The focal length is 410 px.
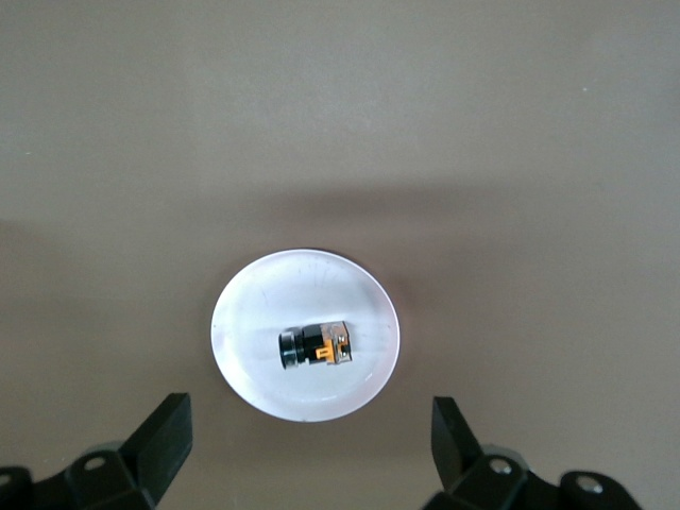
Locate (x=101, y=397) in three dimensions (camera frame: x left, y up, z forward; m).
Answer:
(0.263, -0.154, 0.444)

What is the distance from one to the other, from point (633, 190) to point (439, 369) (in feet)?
0.826

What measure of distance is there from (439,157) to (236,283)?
0.732 ft

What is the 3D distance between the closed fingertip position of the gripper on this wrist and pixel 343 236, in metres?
0.245

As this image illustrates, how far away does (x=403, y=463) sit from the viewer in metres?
0.458

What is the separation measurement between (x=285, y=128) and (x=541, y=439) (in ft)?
1.387

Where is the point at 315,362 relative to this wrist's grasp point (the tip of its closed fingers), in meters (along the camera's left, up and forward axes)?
(0.015, -0.041, 0.226)

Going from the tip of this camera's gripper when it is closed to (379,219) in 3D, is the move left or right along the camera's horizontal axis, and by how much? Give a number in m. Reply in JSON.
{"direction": "right", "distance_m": 0.046}

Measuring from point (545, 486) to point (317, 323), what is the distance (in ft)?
1.047

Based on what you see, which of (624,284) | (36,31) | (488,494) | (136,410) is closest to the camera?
(488,494)

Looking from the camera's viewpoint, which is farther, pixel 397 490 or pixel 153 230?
pixel 397 490

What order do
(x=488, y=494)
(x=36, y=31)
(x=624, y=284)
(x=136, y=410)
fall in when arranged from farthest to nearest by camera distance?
(x=136, y=410), (x=624, y=284), (x=36, y=31), (x=488, y=494)

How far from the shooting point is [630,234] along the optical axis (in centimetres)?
38.9

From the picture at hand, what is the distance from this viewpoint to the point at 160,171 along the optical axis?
38.2 cm

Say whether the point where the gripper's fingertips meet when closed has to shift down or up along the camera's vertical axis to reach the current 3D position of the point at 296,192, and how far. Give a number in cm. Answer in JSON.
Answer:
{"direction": "up", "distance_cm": 11.9}

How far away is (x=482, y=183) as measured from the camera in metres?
0.380

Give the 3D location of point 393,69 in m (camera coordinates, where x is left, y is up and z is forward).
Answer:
(-0.044, 0.163, 0.356)

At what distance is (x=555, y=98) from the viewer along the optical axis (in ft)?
1.182

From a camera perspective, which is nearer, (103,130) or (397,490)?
(103,130)

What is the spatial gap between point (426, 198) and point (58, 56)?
35.0cm

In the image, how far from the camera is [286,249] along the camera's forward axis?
0.399 metres

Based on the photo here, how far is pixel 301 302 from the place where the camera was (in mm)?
410

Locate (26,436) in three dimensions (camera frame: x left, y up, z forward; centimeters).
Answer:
(35.6, -20.2, 45.8)

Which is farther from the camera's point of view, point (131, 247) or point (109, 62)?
point (131, 247)

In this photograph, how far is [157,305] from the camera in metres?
0.416

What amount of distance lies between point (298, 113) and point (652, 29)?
0.309m

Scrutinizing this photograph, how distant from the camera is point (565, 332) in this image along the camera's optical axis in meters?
0.415
